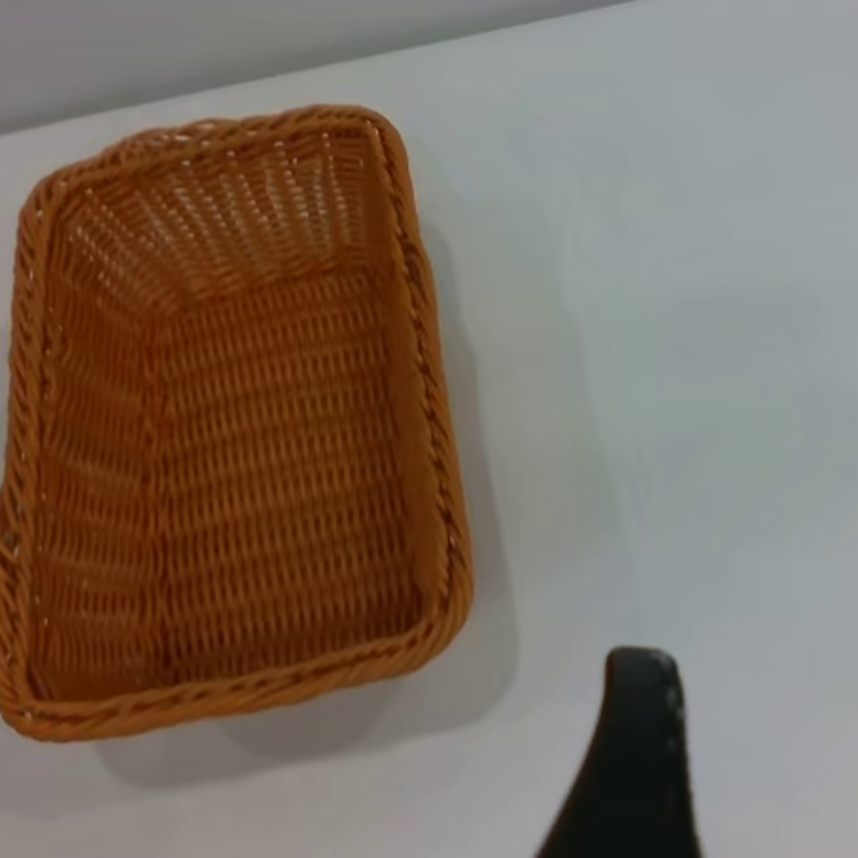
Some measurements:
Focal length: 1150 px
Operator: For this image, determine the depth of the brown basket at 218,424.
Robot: 59.4 cm
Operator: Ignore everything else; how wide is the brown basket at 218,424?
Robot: 19.6 cm
